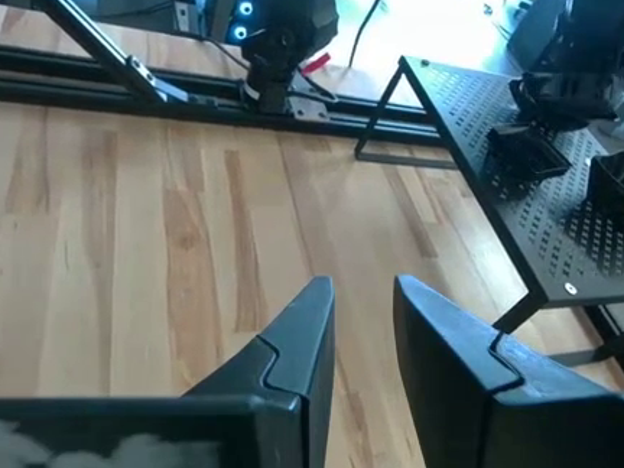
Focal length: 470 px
Pixel (322, 288) sits 0.098 m from the camera.
The scene depth at pixel (45, 113) is 0.504 m.
The camera is separated from pixel (278, 262) by 0.475 m.
Looking through the camera, pixel (601, 330) is about 0.549 m away.
The straight-line distance between pixel (601, 330) and pixel (439, 218) is 0.232 m.
The distance between the lens and pixel (182, 337) is 0.395 m.
Pixel (390, 191) sits 0.603 m from the camera.
